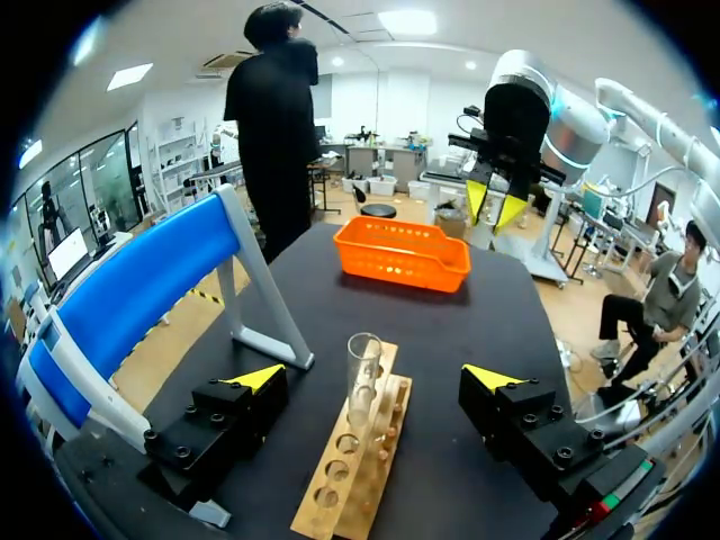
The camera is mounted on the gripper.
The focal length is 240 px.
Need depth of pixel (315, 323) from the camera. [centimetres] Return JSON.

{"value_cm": 42.4}

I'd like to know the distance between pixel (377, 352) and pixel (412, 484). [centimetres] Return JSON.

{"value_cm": 21.3}

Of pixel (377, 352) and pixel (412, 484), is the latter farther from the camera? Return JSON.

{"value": true}

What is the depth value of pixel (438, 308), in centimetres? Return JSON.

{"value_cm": 46.6}

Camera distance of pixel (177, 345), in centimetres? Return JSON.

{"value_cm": 118.5}

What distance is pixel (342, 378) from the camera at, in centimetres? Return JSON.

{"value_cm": 33.7}

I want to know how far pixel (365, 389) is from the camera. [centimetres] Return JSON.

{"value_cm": 16.6}

